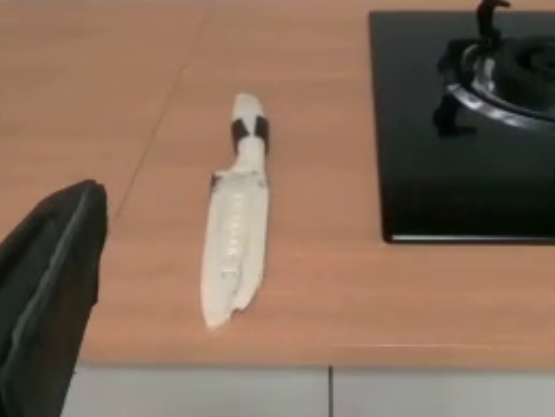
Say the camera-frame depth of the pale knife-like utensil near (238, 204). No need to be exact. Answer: About 49 centimetres.
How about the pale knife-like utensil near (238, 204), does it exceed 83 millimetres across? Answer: No.
